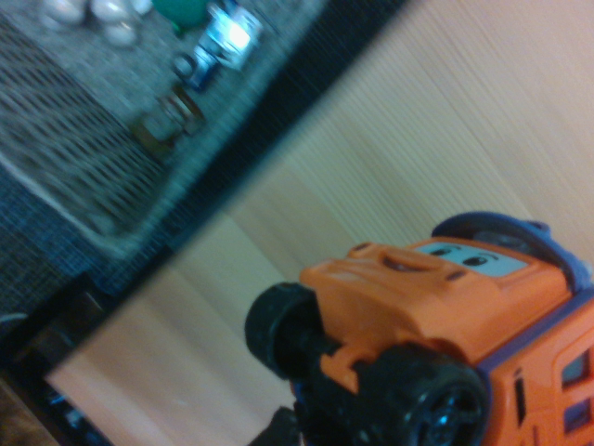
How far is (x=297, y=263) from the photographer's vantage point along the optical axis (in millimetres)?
375

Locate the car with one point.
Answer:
(446,334)

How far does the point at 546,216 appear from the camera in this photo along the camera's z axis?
14.72 inches
